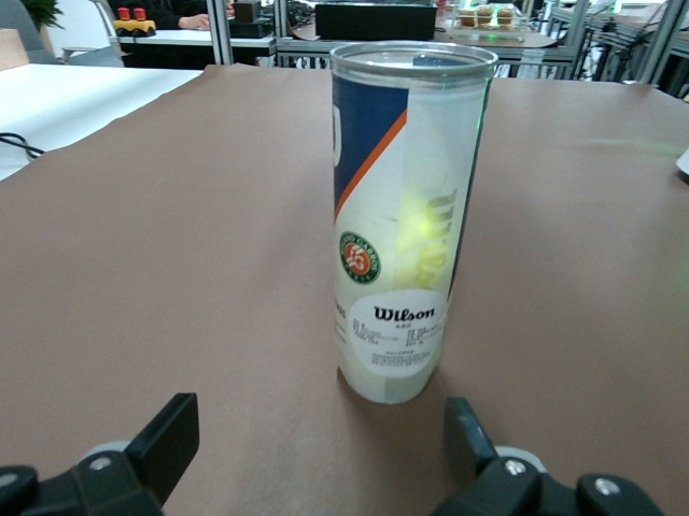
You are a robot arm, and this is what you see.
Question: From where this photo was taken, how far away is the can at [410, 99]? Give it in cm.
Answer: 16.2cm

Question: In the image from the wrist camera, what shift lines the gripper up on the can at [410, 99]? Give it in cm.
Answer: 3.5cm to the right, then 12.6cm up

